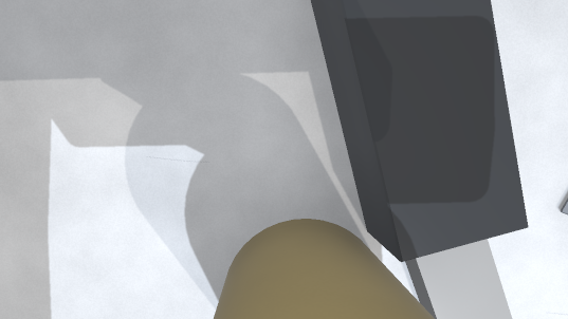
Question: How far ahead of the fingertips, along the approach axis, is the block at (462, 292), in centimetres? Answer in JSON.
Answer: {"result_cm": 2.9}

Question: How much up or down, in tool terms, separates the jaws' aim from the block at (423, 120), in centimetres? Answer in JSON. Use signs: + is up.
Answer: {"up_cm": 6.1}

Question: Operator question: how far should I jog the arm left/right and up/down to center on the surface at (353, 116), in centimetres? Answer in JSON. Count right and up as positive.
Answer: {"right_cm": 1.9, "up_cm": 6.4}

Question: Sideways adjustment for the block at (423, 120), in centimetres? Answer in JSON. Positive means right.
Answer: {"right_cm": 3.9}

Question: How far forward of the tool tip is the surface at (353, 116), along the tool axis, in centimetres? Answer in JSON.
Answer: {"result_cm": 1.8}

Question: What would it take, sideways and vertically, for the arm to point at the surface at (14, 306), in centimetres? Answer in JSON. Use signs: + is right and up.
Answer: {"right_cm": -14.4, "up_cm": -2.7}

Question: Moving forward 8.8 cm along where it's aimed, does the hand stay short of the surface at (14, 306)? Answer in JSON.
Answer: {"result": false}

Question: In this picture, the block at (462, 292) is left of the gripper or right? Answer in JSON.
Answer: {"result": "right"}

